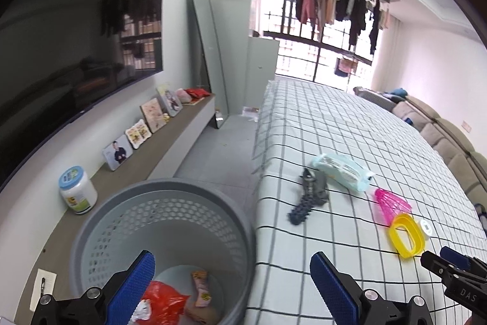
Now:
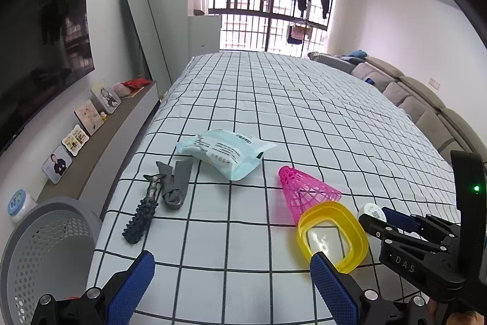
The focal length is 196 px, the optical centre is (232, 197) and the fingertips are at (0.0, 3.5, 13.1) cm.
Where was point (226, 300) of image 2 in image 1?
[362, 264]
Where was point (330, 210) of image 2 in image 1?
[404, 220]
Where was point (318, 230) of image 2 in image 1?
[398, 231]
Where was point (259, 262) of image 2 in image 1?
[374, 244]
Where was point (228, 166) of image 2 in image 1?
[354, 181]
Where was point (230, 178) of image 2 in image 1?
[357, 189]
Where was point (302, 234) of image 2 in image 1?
[393, 231]
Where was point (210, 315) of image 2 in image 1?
[355, 273]
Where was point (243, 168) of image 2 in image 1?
[362, 185]
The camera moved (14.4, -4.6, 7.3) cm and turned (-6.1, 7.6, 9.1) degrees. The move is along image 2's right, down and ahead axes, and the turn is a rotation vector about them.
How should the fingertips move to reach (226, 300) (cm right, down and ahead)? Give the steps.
In image 1: (362, 264)
Lens distortion: too large to triangulate
Depth: about 14.2 cm
Right of the camera: about -0.5 cm
Down from the camera: about 8.2 cm
Offset = (right, down, depth) - fingertips = (-0.5, 8.2, 14.2) - (0.0, 3.5, 13.1) = (-0.5, 4.7, 1.1) cm
Between the fingers? no
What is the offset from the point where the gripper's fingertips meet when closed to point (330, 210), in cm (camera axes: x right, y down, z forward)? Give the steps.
In image 1: (404, 220)
Lens distortion: too large to triangulate
Depth: about 18.6 cm
Right of the camera: about 10.3 cm
Down from the camera: about 1.4 cm
Offset = (right, down, depth) - fingertips = (10.3, 1.4, 18.6) - (0.0, 3.5, 13.1) = (10.3, -2.1, 5.5) cm
Between the fingers? no
